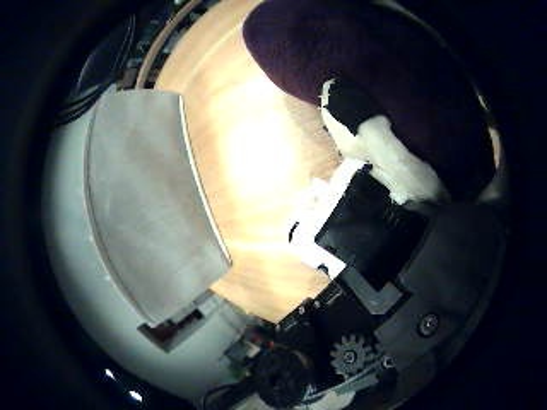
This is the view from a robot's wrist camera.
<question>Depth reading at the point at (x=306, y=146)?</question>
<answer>That's 8.6 cm.</answer>
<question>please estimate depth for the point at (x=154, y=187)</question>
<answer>11.9 cm from the camera.</answer>
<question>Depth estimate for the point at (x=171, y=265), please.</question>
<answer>Around 12.1 cm.</answer>
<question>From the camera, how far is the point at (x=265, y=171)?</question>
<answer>Around 11.0 cm.</answer>
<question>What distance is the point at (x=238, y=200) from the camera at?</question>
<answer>The point at (x=238, y=200) sits about 14.0 cm away.</answer>
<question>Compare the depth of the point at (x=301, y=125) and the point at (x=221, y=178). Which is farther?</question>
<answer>The point at (x=221, y=178) sits farther back.</answer>
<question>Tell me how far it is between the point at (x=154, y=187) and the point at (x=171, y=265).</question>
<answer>About 9.7 cm, straight-line.</answer>
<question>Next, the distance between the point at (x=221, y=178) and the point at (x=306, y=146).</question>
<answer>I get 10.4 cm.</answer>
